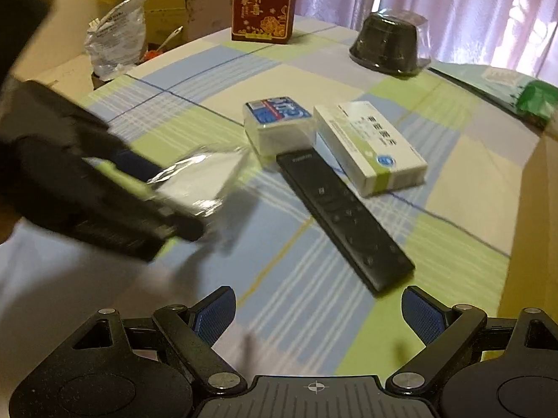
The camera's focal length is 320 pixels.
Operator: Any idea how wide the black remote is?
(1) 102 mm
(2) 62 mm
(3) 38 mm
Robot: (3) 38 mm
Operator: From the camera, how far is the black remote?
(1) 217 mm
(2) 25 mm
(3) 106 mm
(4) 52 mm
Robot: (1) 217 mm
